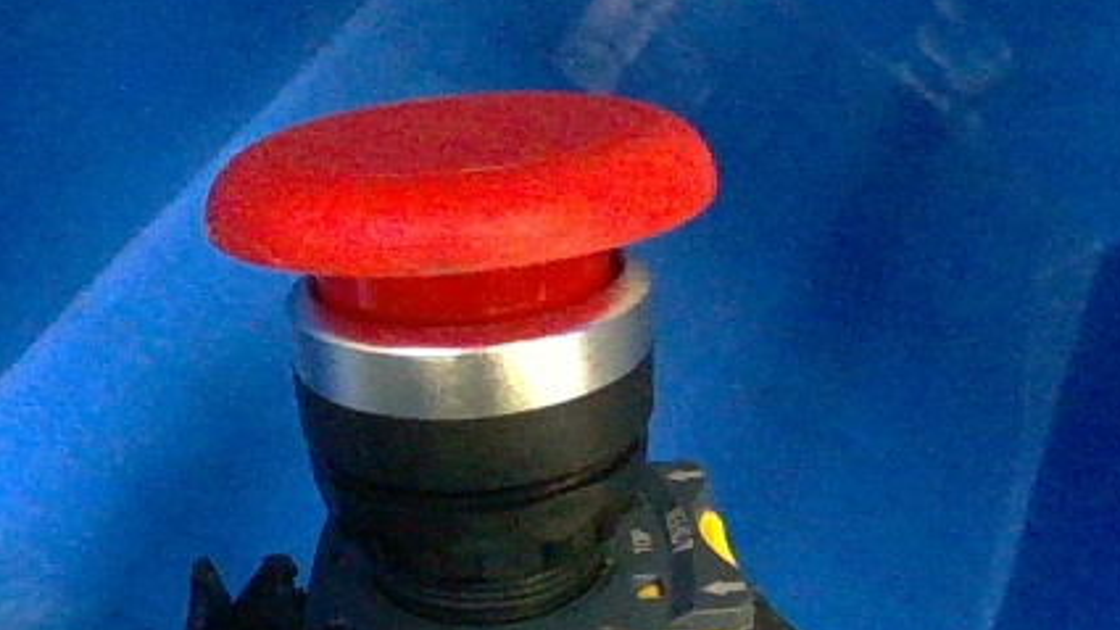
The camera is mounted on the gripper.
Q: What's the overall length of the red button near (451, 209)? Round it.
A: 4 cm end to end.
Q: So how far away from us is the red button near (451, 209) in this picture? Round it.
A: Depth: 7 cm.
